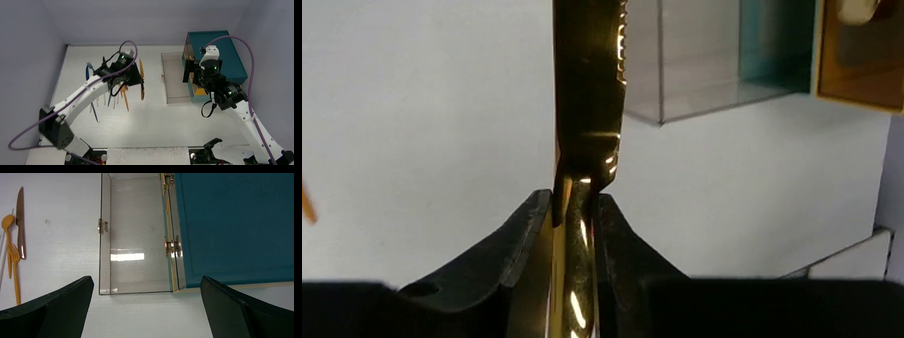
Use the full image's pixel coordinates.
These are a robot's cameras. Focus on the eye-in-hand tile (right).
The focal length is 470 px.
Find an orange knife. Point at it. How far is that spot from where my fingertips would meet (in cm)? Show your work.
Where the fingertips would meet: pixel (572, 201), depth ~ 14.9 cm
Orange knife: pixel (588, 10), depth ~ 11.5 cm
Forward = object depth - fingertip depth = 11.5 - 14.9 = -3.4 cm
Right of the fingertips ~ 0.5 cm
Down from the fingertips ~ -5.1 cm
Distance = sqrt(forward**2 + right**2 + down**2) = sqrt((-3.4)**2 + 0.5**2 + (-5.1)**2) = 6.1 cm
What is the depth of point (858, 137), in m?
0.579
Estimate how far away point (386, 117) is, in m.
0.295
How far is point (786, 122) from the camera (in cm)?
49.8
